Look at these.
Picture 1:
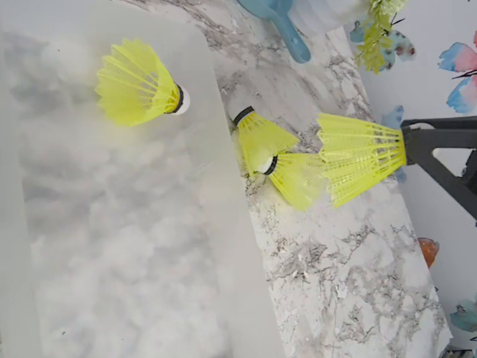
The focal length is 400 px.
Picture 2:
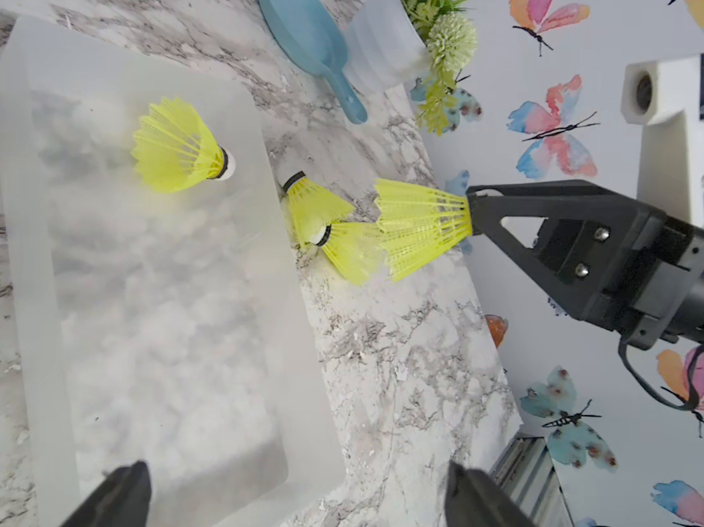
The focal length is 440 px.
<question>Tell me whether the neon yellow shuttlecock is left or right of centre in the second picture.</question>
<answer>left</answer>
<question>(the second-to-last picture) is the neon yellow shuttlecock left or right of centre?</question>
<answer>left</answer>
